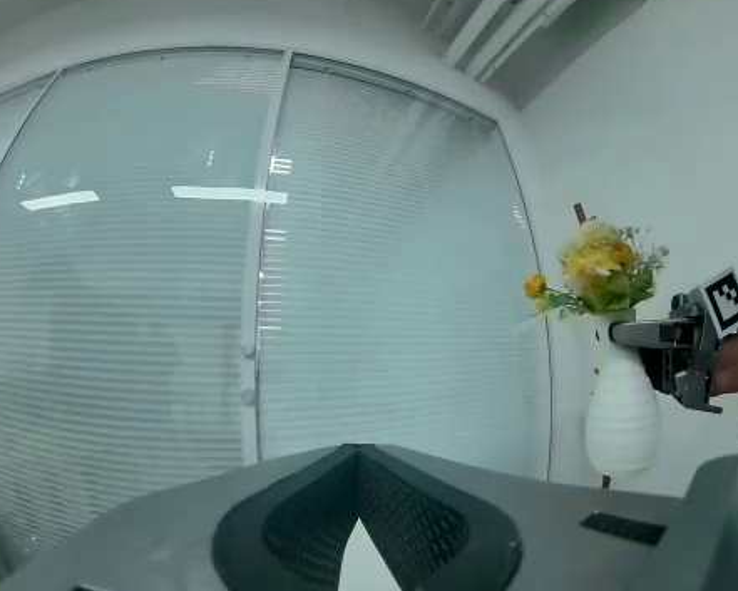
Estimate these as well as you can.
distance from camera to the spot at (x=445, y=471):
73 millimetres
the spot at (x=158, y=417) camera distance:
400 millimetres
3D distance between the spot at (x=539, y=402) and the spot at (x=427, y=102):
1325 millimetres
relative depth the spot at (x=427, y=102) wrt the spot at (x=467, y=426):
303 millimetres
Euclidean the spot at (x=414, y=141)–the spot at (x=467, y=426):
990 millimetres
the spot at (x=539, y=402) distance from lens:
830 millimetres
distance camera to the spot at (x=340, y=91):
813 millimetres
